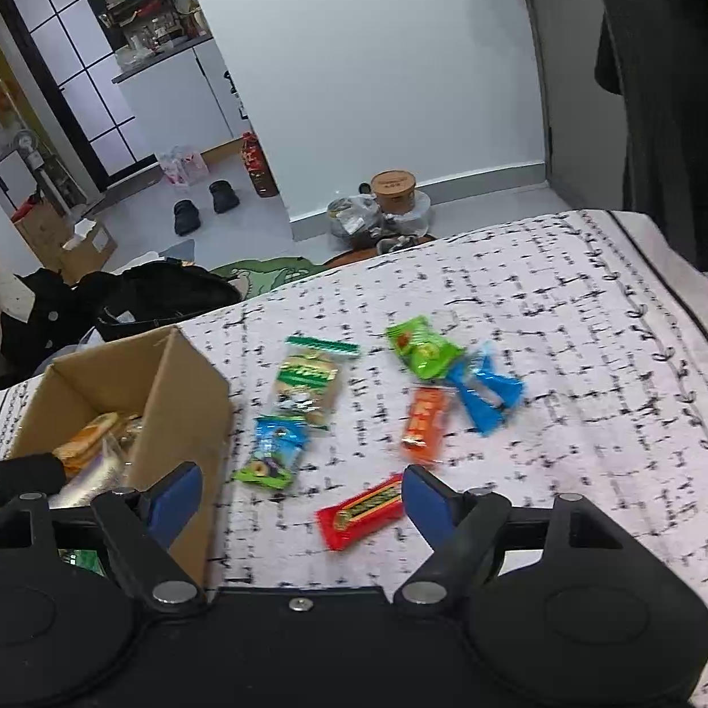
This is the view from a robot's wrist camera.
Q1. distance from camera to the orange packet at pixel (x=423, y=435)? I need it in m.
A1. Approximately 0.259 metres.

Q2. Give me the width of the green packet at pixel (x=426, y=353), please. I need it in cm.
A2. 3.1 centimetres wide.

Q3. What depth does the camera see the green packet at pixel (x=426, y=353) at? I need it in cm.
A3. Roughly 29.5 centimetres from the viewpoint.

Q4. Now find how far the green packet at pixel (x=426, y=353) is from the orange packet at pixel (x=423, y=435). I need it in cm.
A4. I'd say 6.5 centimetres.

